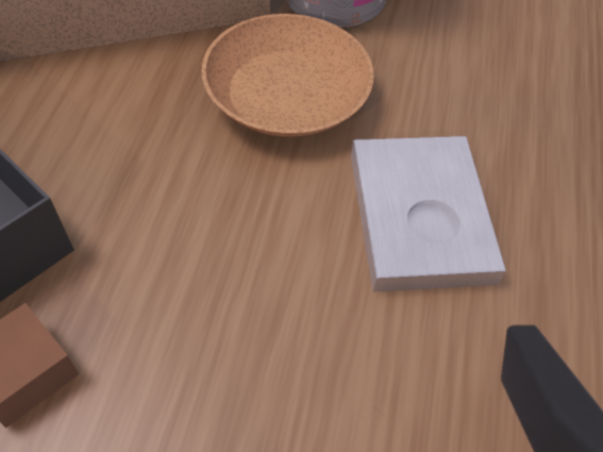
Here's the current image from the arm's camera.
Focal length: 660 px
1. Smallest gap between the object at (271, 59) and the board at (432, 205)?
roughly 11 mm
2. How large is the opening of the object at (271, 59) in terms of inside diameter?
roughly 89 mm
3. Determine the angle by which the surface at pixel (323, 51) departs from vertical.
roughly 43 degrees
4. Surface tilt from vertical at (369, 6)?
roughly 0 degrees
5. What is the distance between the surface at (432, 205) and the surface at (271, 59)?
roughly 135 mm
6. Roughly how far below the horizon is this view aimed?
roughly 55 degrees
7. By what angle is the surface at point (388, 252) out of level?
roughly 0 degrees
